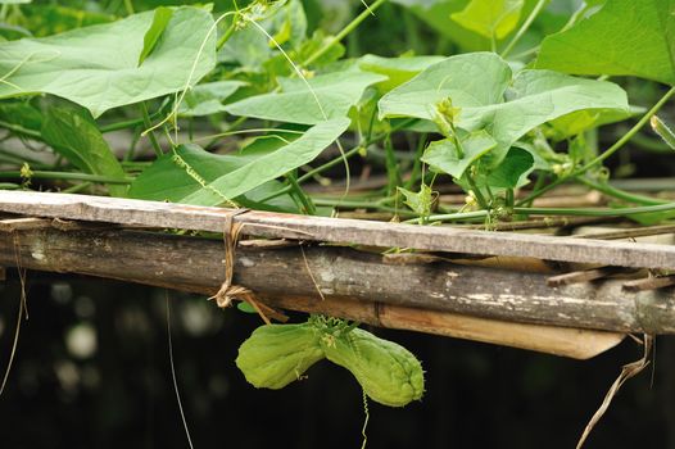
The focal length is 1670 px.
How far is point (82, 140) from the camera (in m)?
2.415
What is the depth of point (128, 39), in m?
2.410
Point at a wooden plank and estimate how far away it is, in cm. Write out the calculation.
Location: (465, 327)
Edge pixels: (270, 299), (619, 343)
Size in pixels = √((619 - 270)² + (343 - 299)²) = 352 px
Real size ≈ 42.0 cm
Distance = focal length × real size / size in pixels = 1670 × 42.0 / 352 = 199.3 cm
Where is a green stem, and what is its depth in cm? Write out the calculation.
Location: (339, 159)
Edge pixels: (259, 202), (413, 118)
Size in pixels = √((413 - 259)² + (202 - 118)²) = 175 px
Real size ≈ 26.4 cm
Distance = focal length × real size / size in pixels = 1670 × 26.4 / 175 = 251.9 cm
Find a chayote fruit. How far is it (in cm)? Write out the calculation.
Location: (377, 366)
Edge pixels: (324, 334), (422, 393)
Size in pixels = √((422 - 324)² + (393 - 334)²) = 114 px
Real size ≈ 14.9 cm
Distance = focal length × real size / size in pixels = 1670 × 14.9 / 114 = 218.3 cm
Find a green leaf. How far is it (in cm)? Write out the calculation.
Location: (494, 96)
Edge pixels: (384, 96), (625, 99)
Size in pixels = √((625 - 384)² + (99 - 96)²) = 241 px
Real size ≈ 31.3 cm
Distance = focal length × real size / size in pixels = 1670 × 31.3 / 241 = 216.9 cm
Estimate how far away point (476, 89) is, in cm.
218.3
